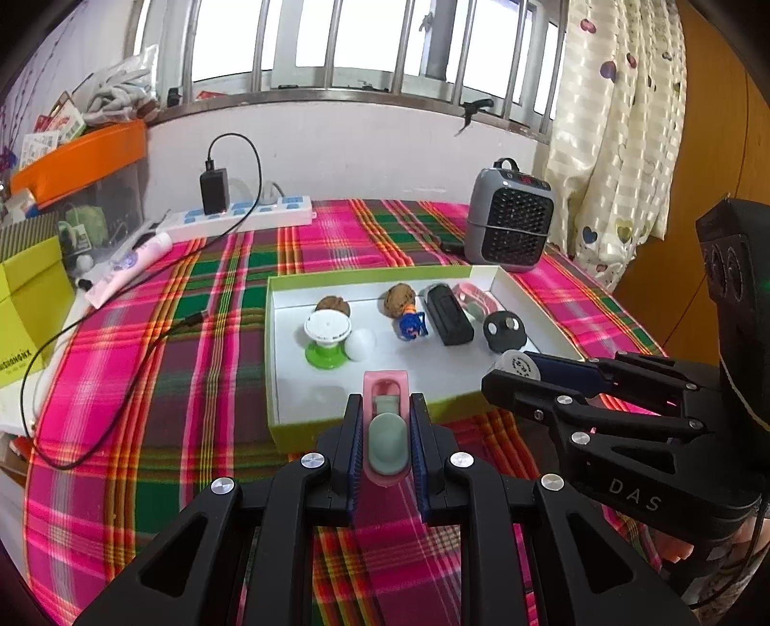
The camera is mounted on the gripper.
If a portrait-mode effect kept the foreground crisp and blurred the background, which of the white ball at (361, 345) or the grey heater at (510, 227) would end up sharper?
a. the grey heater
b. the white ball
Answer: b
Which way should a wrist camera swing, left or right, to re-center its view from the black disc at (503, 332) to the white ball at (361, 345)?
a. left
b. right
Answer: a
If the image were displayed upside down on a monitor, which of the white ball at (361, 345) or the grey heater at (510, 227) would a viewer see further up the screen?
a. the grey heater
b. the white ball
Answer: b
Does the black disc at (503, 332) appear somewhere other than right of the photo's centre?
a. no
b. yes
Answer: a
